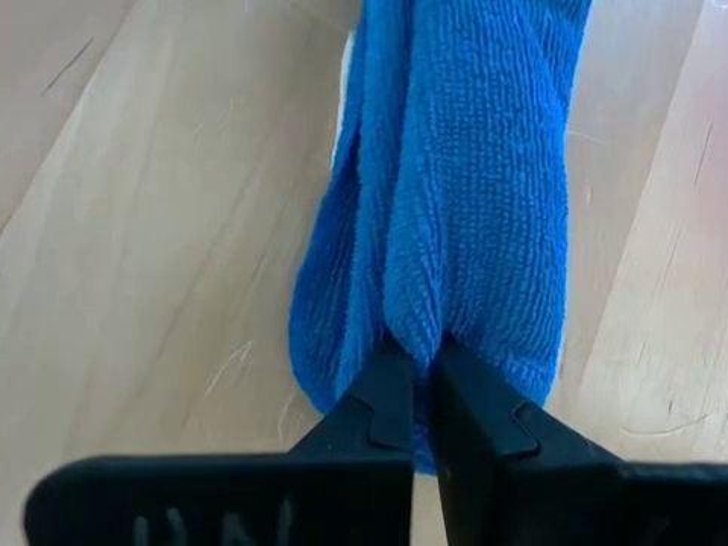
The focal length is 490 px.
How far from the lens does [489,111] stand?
9.7cm

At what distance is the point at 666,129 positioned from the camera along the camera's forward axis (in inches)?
5.10

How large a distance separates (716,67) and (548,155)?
8.0 centimetres

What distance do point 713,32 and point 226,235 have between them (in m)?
0.145

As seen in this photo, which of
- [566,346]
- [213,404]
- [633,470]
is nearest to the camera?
[633,470]

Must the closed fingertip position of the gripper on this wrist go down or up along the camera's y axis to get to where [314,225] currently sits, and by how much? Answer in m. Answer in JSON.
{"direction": "up", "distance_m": 0.030}

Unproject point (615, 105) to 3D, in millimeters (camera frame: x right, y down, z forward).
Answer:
(65, -43, 125)

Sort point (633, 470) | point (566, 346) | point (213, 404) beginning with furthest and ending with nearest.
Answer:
1. point (566, 346)
2. point (213, 404)
3. point (633, 470)

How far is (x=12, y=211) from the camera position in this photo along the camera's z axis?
0.087 metres

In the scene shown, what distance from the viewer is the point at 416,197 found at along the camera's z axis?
0.314ft

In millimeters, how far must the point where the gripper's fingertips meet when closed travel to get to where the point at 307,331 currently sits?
28

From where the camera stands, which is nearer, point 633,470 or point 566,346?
point 633,470

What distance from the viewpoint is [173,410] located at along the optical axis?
93mm

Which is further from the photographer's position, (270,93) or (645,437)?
(645,437)

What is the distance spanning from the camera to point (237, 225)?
97 millimetres

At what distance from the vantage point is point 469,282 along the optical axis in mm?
96

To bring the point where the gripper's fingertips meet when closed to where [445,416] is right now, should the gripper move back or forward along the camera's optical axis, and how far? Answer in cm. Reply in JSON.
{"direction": "back", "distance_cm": 2.5}

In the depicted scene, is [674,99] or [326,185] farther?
[674,99]

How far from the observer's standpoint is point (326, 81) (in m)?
0.103

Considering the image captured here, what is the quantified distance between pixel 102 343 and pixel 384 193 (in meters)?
0.060

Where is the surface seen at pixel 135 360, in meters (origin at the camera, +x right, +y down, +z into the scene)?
(-0.042, 0.016, 0.092)

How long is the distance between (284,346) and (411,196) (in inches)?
1.55

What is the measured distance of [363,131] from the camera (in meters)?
0.101

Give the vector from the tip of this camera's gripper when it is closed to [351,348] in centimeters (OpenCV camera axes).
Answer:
(-1.6, -0.6, -1.3)

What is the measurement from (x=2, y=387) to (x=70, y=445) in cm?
1.5

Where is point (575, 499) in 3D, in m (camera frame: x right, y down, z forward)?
(0.019, 0.020, 0.042)

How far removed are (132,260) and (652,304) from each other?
125 millimetres
